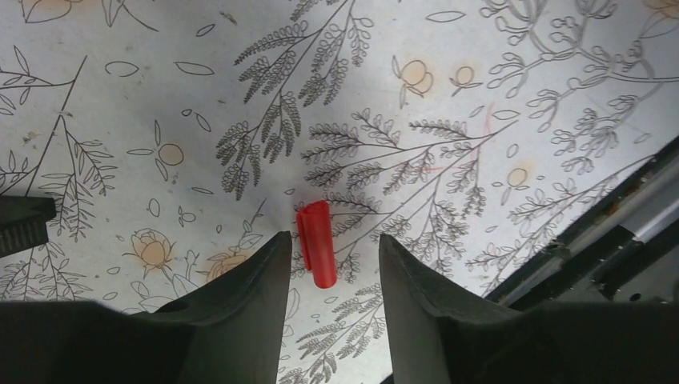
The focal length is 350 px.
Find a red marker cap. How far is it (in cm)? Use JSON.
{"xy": [315, 228], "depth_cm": 14.3}
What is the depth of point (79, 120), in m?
0.12
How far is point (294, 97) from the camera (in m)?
0.13
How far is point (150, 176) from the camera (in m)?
0.14
